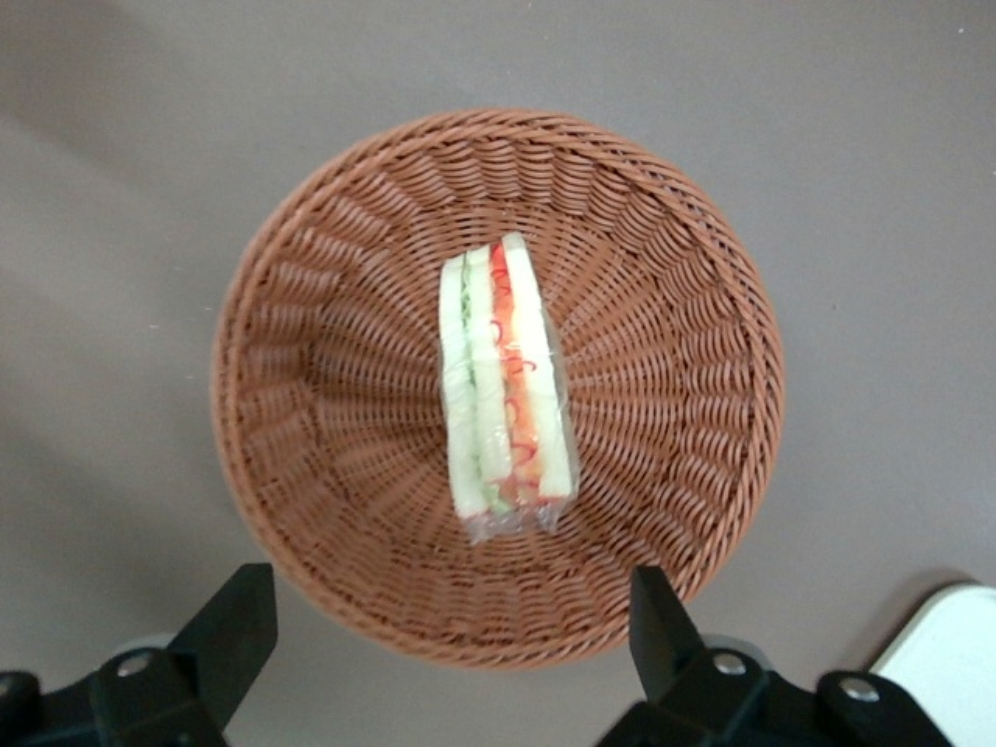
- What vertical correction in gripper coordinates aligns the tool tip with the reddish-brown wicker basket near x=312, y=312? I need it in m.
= up 0.061
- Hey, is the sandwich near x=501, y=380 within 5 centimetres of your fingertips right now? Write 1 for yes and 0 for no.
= 0
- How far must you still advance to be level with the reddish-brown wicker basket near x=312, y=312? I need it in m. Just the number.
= 0.189
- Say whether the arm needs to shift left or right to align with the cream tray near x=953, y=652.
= right
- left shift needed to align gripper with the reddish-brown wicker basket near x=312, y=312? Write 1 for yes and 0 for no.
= 1
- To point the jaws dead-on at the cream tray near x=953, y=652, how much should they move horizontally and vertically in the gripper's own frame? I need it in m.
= right 0.299, then down 0.154
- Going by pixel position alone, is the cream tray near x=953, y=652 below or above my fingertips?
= below
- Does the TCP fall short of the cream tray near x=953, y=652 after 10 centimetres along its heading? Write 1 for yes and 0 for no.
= 1
